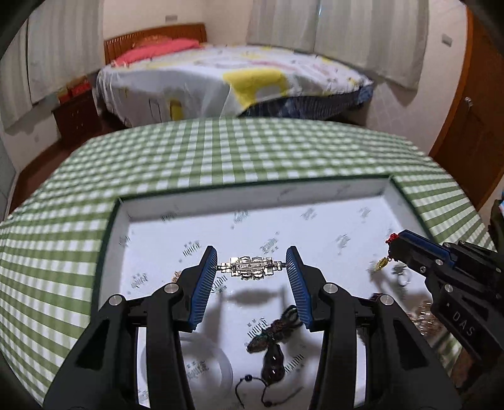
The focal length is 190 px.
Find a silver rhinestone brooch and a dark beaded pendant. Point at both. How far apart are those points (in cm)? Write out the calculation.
Silver rhinestone brooch: at (250, 268), depth ≈ 13.0 cm
Dark beaded pendant: at (272, 341), depth ≈ 10.8 cm
Difference across the image ≈ 5.1 cm
Depth difference = 13.0 − 10.8 = 2.2 cm
Straight-line distance = √(difference across the image² + depth difference²) = √(5.1² + 2.2²) = 5.6 cm
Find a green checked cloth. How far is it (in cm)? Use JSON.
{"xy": [220, 151], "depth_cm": 30.1}
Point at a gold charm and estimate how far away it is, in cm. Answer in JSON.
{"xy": [380, 264], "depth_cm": 15.2}
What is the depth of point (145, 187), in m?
0.224
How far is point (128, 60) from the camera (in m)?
1.105
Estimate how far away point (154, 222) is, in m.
0.184
